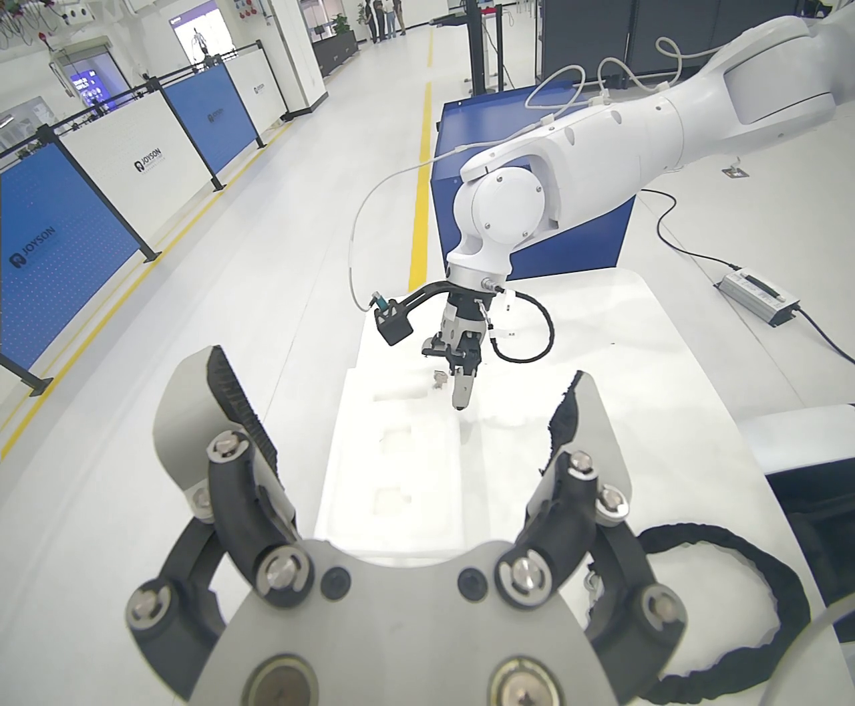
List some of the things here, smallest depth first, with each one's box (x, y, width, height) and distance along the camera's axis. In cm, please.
- small metal part: [570, 451, 23, 22], 8.7 cm
- blue partition panel: [431, 81, 203, 199], 69.7 cm
- white partition panel: [61, 93, 149, 145], 274.2 cm
- blue partition panel: [165, 64, 91, 108], 355.2 cm
- wall display screen: [69, 70, 47, 40], 378.3 cm
- white partition panel: [225, 50, 62, 84], 439.0 cm
- green potted plant: [333, 13, 18, 22], 540.6 cm

